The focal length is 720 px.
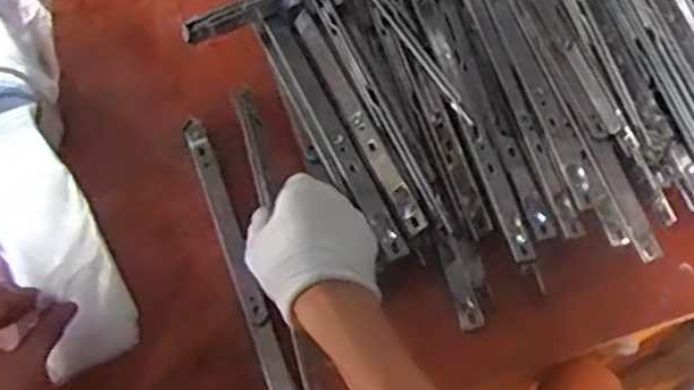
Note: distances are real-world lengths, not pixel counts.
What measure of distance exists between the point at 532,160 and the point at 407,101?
0.394 ft

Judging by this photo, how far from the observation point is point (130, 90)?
691mm

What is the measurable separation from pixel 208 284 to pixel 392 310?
0.148 m

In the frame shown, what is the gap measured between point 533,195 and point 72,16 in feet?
1.550

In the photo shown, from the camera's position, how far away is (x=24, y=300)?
513mm

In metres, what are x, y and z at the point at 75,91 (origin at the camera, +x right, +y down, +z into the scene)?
(-0.253, -0.097, 0.706)

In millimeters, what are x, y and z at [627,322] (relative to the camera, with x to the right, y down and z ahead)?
(220, 100, 548)

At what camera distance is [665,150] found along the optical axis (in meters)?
0.577

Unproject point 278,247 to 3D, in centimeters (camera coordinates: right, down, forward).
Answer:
(-4.6, 3.6, 50.7)

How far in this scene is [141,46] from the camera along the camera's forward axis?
27.80 inches

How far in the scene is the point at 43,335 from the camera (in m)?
0.527

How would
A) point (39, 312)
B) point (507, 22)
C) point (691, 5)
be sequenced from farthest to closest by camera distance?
point (507, 22), point (691, 5), point (39, 312)

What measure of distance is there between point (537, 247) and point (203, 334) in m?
0.274

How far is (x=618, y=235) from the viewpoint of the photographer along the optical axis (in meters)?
0.565

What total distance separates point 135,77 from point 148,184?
0.382 ft

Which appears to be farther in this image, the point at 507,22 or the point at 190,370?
the point at 507,22

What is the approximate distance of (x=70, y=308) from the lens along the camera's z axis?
54.7 cm

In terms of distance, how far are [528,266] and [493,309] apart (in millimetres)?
46

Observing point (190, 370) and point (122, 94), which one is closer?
point (190, 370)

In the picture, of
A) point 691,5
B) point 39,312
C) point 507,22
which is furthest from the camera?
point 507,22

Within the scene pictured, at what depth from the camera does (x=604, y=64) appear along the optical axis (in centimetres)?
59.7

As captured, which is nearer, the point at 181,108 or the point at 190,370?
the point at 190,370

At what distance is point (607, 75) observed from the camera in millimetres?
594
